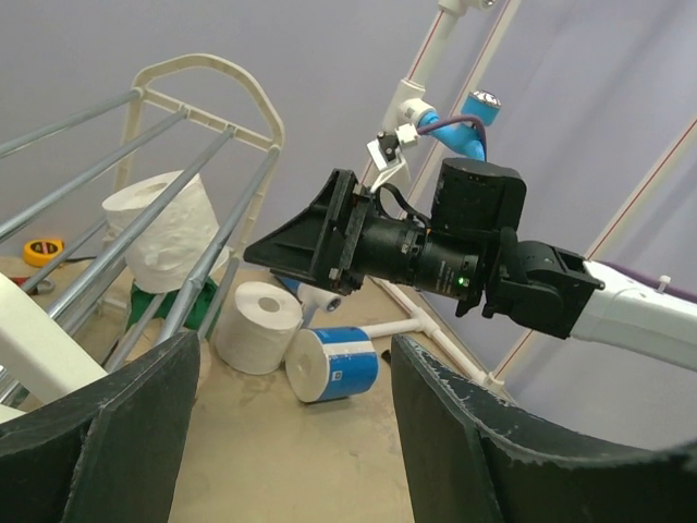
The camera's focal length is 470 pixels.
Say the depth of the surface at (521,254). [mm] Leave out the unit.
421
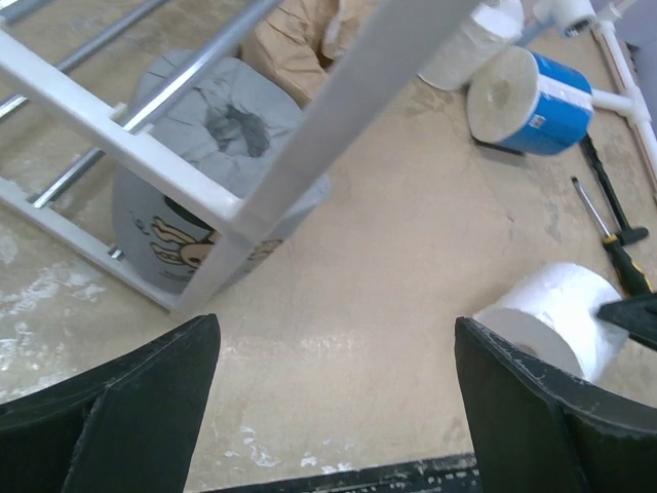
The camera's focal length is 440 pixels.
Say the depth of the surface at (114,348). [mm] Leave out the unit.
316
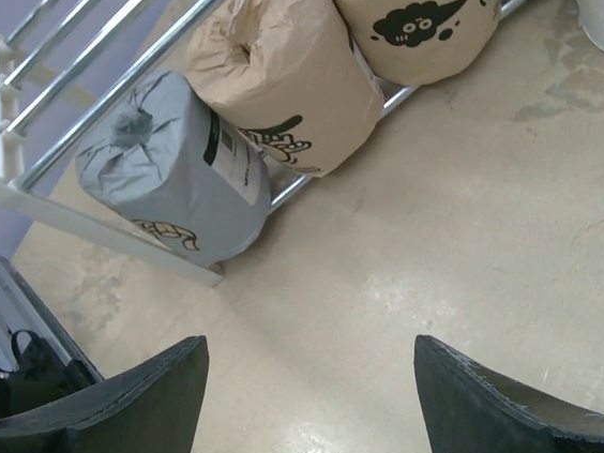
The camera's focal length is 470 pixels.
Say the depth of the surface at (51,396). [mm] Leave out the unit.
435
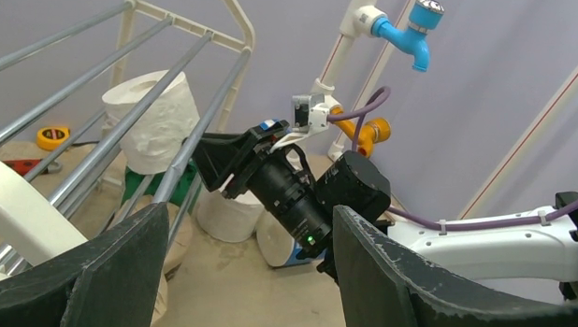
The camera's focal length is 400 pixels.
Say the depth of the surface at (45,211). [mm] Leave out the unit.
159
